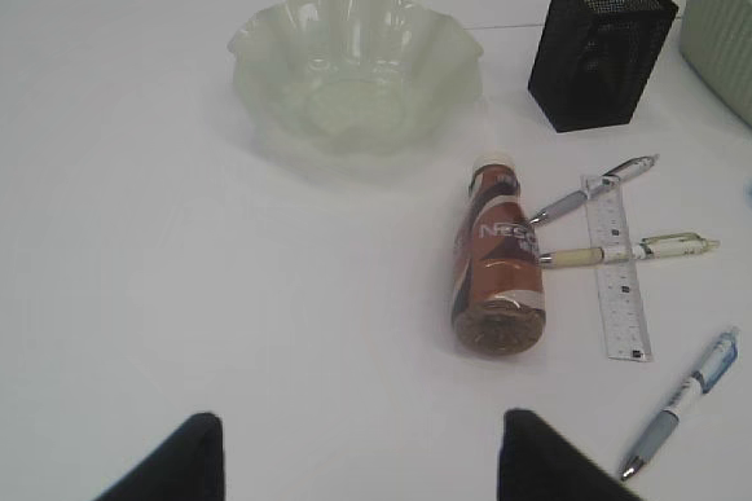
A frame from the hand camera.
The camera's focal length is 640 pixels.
Looking at the gripper, is the ruler off to its left or its right? Tell me briefly.
Confirmed: right.
Fingertips to the blue pen located at (721,355): how far, in m? Tell me briefly.
Looks like 0.373 m.
Where along the depth axis is the ruler, counting from the camera, in m? Tell me briefly.
0.450 m.
Relative to my fingertips, how far to the side is the brown Nescafe coffee bottle, in m? Tell me briefly.
Estimate: 0.082 m to the right.
How deep is the brown Nescafe coffee bottle relative to the fingertips, in the gripper's pointing direction, in m? Tell me briefly.
0.248 m forward.
